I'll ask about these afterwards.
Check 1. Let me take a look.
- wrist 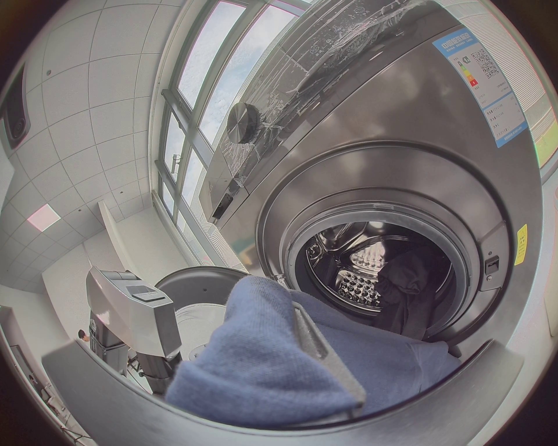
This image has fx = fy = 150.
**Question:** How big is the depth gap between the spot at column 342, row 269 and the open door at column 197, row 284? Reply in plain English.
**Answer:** It's 24.7 centimetres deeper.

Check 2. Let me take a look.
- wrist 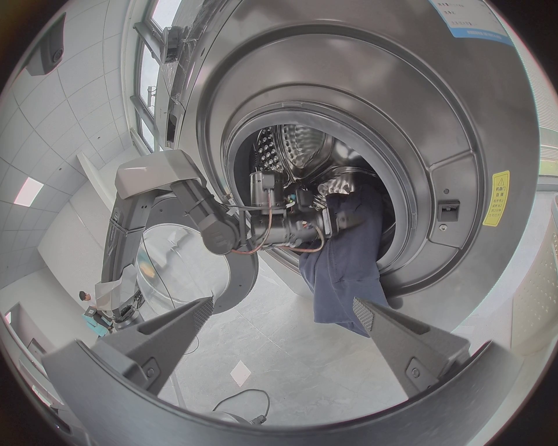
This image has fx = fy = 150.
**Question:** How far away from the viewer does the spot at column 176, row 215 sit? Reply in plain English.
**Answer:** Its depth is about 32.3 centimetres.

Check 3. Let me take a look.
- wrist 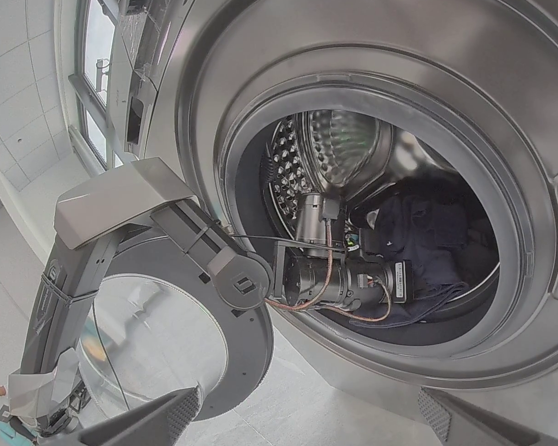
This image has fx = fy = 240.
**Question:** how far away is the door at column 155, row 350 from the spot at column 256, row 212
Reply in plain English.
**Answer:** Looks like 31.1 centimetres.

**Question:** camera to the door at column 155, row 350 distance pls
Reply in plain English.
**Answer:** Estimated at 36.2 centimetres.

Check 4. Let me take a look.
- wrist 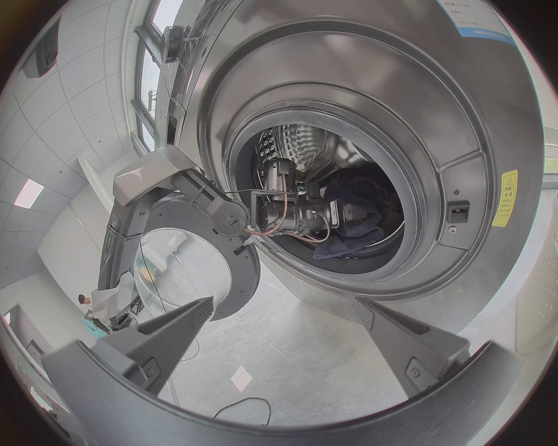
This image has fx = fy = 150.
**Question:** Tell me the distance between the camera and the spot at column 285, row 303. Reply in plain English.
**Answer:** The depth is 67.1 centimetres.

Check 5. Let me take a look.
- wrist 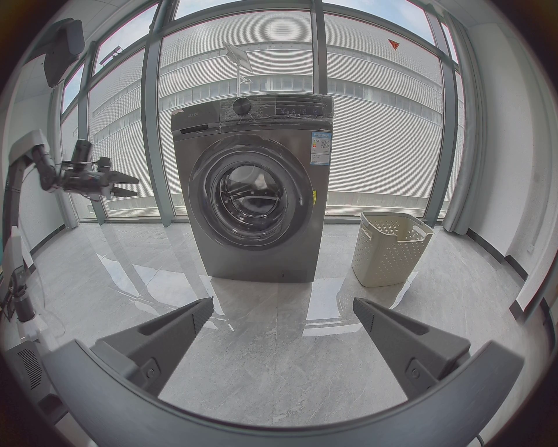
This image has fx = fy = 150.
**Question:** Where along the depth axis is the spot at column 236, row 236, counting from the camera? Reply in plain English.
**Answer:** It's roughly 64.3 centimetres from the lens.

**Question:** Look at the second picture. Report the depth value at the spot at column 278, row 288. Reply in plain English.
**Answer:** It's 76.2 centimetres away.

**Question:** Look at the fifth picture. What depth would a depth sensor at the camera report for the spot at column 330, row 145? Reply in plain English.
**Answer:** It's about 45.8 centimetres away.

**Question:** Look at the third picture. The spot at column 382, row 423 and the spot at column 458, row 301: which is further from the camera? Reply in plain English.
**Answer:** My answer is the spot at column 382, row 423.

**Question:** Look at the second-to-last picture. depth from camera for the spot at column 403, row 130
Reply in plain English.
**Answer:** About 8.2 centimetres from the camera.

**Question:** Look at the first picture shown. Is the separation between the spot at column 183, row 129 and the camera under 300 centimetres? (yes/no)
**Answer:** Yes.

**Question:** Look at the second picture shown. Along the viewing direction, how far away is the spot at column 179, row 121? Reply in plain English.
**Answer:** Maybe 22.0 centimetres.

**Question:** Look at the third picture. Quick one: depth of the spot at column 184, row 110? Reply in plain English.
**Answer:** It's roughly 23.7 centimetres from the lens.

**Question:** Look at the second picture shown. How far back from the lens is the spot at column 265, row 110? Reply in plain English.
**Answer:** The spot at column 265, row 110 sits about 13.8 centimetres away.

